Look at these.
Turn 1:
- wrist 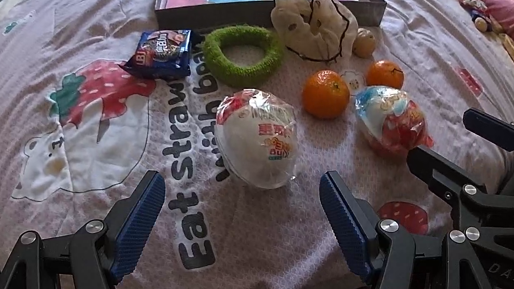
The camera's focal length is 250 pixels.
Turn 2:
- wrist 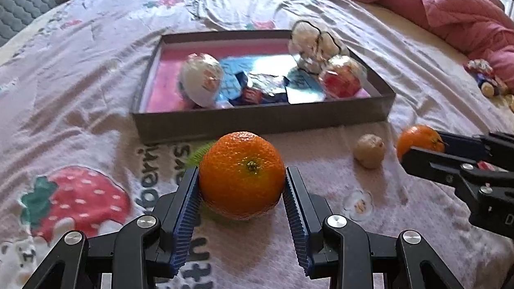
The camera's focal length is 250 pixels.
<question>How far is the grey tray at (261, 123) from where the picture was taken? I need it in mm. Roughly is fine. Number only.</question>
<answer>253</answer>
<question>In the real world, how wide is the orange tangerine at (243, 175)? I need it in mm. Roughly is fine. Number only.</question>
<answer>37</answer>
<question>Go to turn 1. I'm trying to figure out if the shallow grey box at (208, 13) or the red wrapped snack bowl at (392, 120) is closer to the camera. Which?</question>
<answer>red wrapped snack bowl</answer>
